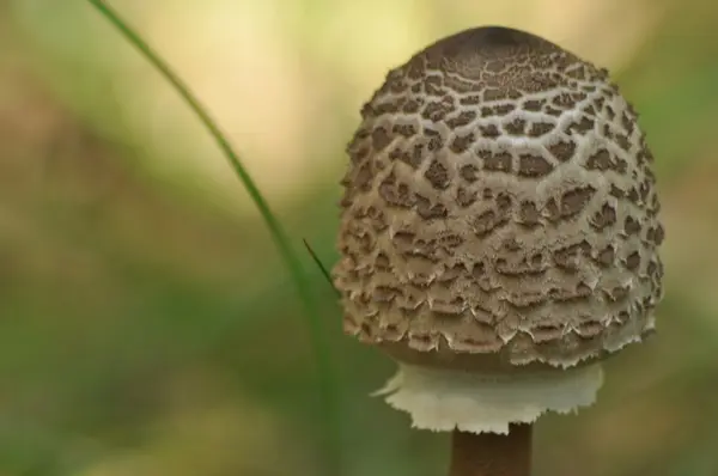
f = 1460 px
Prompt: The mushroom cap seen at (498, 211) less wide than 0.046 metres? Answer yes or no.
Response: No.

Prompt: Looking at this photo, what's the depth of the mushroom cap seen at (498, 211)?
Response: 26.0 centimetres.

